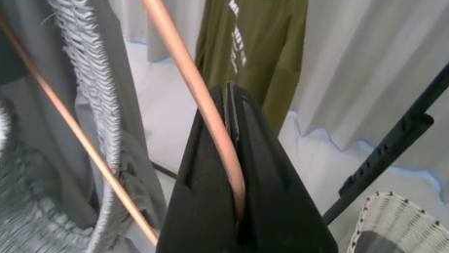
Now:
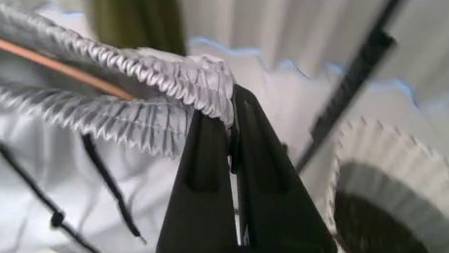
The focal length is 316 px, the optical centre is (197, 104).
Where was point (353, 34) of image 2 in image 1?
[389, 118]
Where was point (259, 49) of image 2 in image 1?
[298, 113]
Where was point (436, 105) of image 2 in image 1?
out of view
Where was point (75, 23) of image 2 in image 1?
[137, 53]
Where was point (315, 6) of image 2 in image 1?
[358, 84]
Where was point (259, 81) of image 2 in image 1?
[293, 140]
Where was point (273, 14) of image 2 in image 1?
[318, 83]
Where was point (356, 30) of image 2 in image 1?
[394, 115]
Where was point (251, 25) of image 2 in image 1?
[295, 89]
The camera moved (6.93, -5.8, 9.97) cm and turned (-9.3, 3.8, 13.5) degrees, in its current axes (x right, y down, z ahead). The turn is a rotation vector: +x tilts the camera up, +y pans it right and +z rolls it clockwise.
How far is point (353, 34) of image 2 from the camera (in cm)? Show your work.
Match in image 1: (389, 118)
Lens distortion: small
Corrected for the turn = (389, 118) rotated by (9.3, -3.8, -13.5) degrees = (357, 25)
Parallax in y = 25 − 34 = -9 px, too small to triangulate
Depth by eye ≈ 116.3 cm
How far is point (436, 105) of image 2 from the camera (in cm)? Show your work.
Match in image 1: out of view, so can't triangulate
Depth by eye ≈ 129.4 cm
